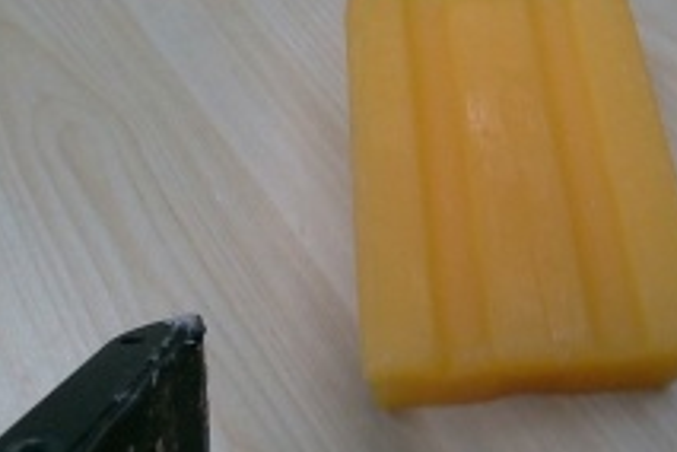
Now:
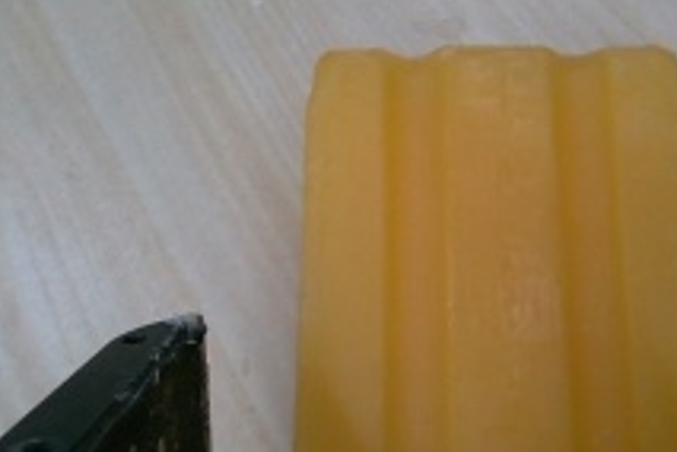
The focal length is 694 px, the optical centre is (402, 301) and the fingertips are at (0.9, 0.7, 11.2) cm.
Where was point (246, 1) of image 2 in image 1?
out of view
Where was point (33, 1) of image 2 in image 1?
out of view
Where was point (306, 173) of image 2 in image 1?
[349, 84]
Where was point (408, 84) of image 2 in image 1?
[419, 0]
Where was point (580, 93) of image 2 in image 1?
out of view
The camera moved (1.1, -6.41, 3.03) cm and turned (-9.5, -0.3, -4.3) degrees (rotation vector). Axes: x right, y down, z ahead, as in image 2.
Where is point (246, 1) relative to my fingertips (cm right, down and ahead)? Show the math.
In image 1: out of view, so can't triangulate
Depth by eye ~ 16.8 cm
Right of the camera = (x - centre x) * depth / focal length = (246 - 402) * 16.8 / 694 = -3.8 cm
Down from the camera = (y - centre y) * depth / focal length = (1 - 301) * 16.8 / 694 = -7.3 cm
From the fingertips = (right, down, depth) - fingertips = (-3.8, -7.3, 16.8) - (0.9, 0.7, 11.2) = (-4.7, -8.0, 5.6) cm
If I closed now, would that point be between the fingertips? no
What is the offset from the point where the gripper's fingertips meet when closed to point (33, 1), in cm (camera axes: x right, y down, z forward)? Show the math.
In image 1: out of view, so can't triangulate
Depth by eye ~ 16.9 cm
Right of the camera = (x - centre x) * depth / focal length = (33 - 402) * 16.9 / 694 = -9.0 cm
Down from the camera = (y - centre y) * depth / focal length = (1 - 301) * 16.9 / 694 = -7.3 cm
From the fingertips = (right, down, depth) - fingertips = (-9.0, -7.3, 16.9) - (0.9, 0.7, 11.2) = (-9.9, -8.0, 5.7) cm
If I closed now, would that point be between the fingertips? no
